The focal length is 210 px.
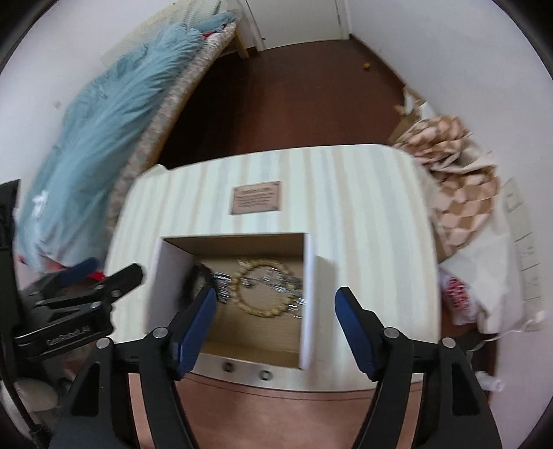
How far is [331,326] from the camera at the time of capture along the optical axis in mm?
217

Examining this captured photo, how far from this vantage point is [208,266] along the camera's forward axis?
0.28 meters

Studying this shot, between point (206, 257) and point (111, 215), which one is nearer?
point (206, 257)

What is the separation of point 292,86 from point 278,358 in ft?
4.72

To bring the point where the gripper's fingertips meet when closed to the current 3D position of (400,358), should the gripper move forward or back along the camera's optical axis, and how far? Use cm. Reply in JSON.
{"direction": "back", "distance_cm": 7.1}

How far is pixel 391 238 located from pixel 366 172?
0.335 feet

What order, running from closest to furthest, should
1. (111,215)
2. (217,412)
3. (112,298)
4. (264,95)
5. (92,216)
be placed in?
(112,298), (217,412), (92,216), (111,215), (264,95)

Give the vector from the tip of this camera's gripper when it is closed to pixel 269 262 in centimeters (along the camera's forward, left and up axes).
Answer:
(12.5, 0.8, 0.4)

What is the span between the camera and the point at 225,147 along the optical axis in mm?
1031

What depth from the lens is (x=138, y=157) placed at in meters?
0.50

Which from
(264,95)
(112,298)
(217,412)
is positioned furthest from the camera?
(264,95)

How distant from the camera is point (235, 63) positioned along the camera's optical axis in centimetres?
154.0

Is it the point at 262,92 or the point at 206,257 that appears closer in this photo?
the point at 206,257

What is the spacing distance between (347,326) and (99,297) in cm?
14.8

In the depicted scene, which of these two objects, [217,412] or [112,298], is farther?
[217,412]

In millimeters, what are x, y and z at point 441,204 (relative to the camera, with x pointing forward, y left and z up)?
(466, -472, 87)

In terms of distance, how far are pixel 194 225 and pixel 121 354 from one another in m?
0.27

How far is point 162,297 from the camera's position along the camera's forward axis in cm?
22.6

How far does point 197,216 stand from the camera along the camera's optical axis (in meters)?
0.32

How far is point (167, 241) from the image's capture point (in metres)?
0.24

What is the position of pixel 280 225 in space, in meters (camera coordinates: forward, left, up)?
(0.280, -0.007, 0.013)

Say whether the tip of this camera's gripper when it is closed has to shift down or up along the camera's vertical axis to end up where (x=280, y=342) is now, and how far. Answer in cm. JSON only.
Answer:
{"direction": "down", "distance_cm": 8.6}

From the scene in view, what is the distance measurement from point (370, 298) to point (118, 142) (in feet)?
2.08

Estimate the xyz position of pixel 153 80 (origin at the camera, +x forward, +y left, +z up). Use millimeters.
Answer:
(510, 425, 542)

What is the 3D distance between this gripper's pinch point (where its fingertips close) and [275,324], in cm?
12.3

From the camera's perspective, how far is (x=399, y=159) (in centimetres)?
27.0

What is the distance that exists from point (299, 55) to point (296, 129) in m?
1.07
